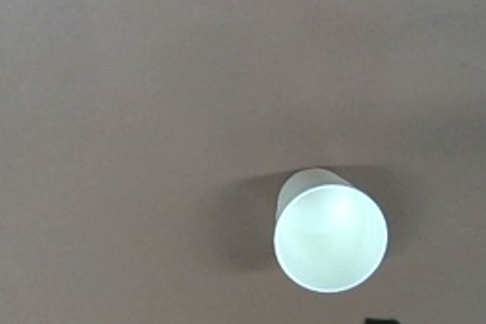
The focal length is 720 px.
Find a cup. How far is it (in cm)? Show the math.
Location: (330, 229)
Opposite edges: (325, 290), (338, 175)
Size in pixels = sqrt((338 - 325)^2 + (290 - 175)^2) = 116 px
Real size ≈ 8.1 cm
Depth = focal length * real size / size in pixels = 720 * 8.1 / 116 = 50.3 cm
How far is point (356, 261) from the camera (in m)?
0.50
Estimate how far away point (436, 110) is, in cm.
56.0
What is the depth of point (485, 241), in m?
0.57
